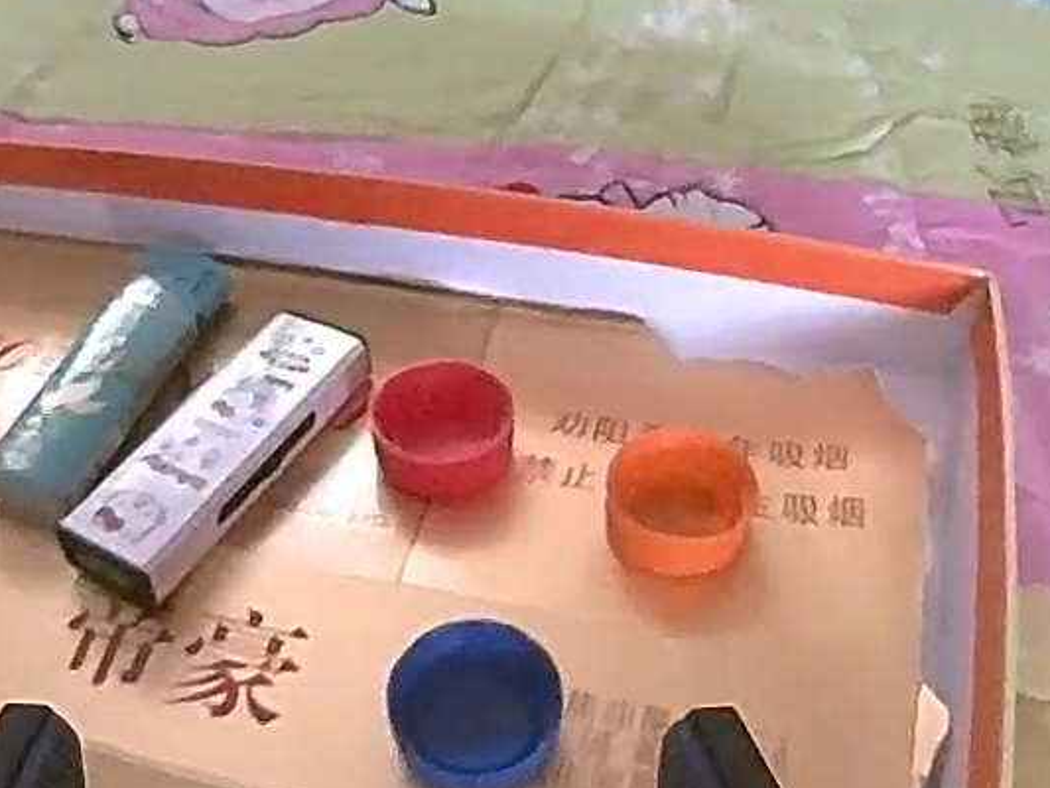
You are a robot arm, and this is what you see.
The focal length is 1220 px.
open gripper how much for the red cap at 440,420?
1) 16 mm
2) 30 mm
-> 2)
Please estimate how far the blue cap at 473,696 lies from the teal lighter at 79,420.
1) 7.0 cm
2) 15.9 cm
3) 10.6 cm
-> 3)
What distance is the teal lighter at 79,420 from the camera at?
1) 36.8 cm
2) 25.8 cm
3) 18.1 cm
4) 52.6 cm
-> 2)
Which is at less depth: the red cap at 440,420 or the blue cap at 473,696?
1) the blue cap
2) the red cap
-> 1)
